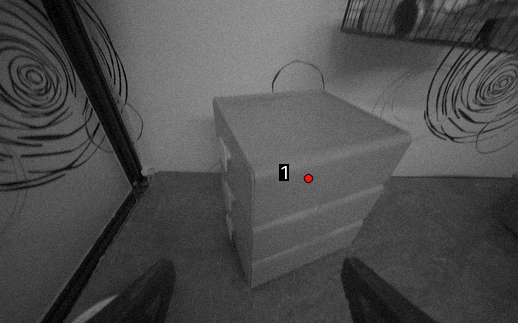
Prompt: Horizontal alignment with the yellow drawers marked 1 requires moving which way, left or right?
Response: right

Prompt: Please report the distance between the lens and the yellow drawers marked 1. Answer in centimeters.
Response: 17.9

